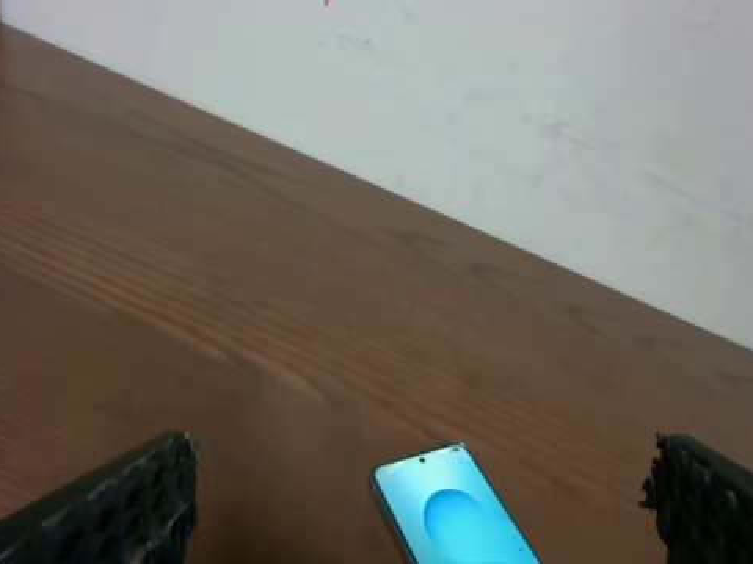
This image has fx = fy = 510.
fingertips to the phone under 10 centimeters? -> No
